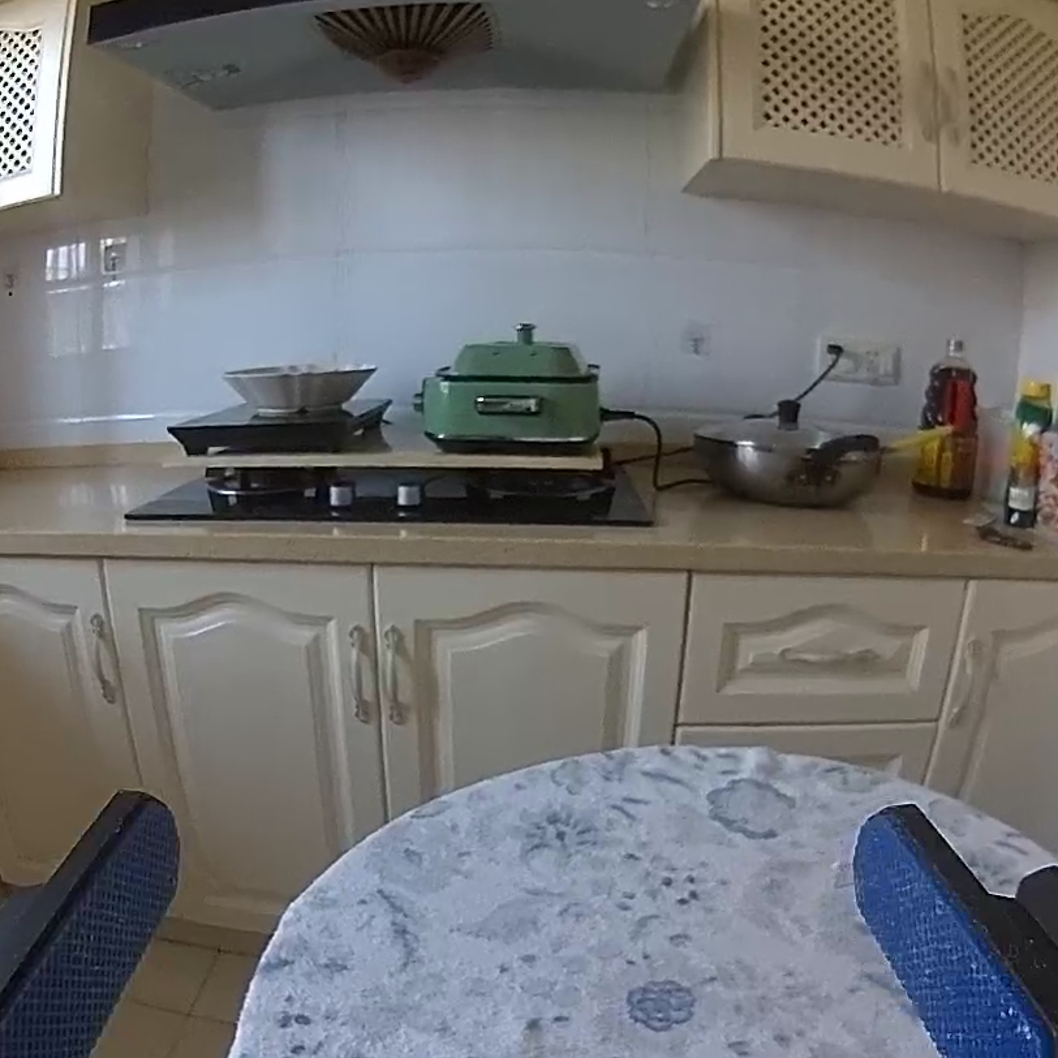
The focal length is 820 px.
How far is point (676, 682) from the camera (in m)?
1.032
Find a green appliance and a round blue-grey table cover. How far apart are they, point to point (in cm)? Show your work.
Green appliance: at (527, 392), depth: about 101.8 cm
Round blue-grey table cover: at (585, 1046), depth: about 36.6 cm
Difference across the image: about 47.0 cm
Depth difference = 101.8 - 36.6 = 65.2 cm
Straight-line distance = sqrt(difference across the image^2 + depth difference^2) = sqrt(47.0^2 + 65.2^2) = 80.4 cm
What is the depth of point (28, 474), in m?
1.433
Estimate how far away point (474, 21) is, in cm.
100.9
